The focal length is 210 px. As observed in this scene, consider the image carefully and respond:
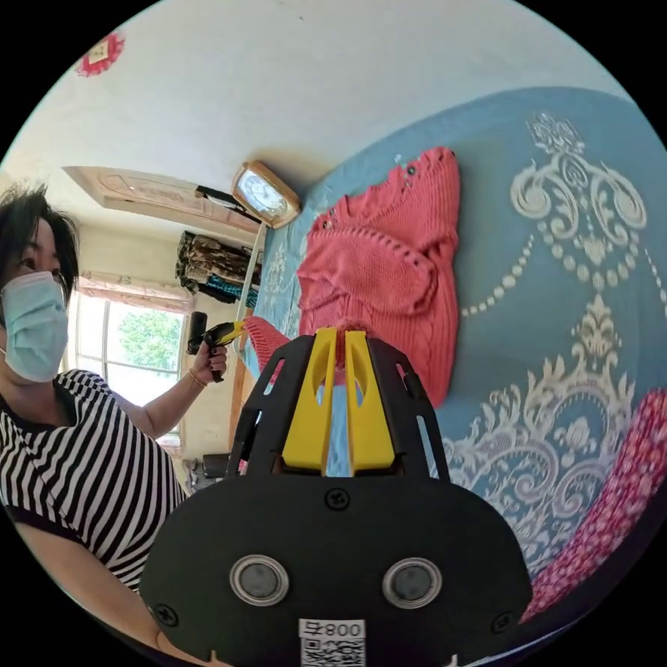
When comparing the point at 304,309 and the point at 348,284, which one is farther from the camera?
the point at 304,309

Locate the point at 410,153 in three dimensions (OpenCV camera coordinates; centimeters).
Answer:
(17.8, -42.2, 36.8)

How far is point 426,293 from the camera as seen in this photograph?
30.4cm

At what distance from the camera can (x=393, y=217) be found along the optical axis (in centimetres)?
37.6

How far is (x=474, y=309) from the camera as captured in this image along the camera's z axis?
0.256 meters

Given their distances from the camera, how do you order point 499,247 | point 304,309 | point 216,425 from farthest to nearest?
1. point 216,425
2. point 304,309
3. point 499,247

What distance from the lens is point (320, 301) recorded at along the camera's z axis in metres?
0.553

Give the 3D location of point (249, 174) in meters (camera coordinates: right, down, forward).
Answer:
(-0.369, -0.690, 0.726)

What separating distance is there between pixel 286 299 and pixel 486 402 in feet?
2.413

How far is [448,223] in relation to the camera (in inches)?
10.50

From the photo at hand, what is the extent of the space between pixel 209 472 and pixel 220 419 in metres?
0.994

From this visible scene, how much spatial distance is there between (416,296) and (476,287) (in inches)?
3.66

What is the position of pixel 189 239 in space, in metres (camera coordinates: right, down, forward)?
(-1.594, -1.034, 1.879)

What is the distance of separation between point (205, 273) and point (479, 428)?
8.252 feet

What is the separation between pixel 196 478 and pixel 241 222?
4.049 meters

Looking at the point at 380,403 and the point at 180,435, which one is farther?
the point at 180,435

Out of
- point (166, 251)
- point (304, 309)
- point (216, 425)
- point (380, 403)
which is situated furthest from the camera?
point (216, 425)

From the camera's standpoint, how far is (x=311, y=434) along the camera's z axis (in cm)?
6.6

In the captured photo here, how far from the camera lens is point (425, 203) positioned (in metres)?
0.294

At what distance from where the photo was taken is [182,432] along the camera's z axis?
284.7 cm

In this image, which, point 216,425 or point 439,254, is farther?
point 216,425

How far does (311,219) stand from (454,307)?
0.669 meters

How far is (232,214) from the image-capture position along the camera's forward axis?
1.568 metres
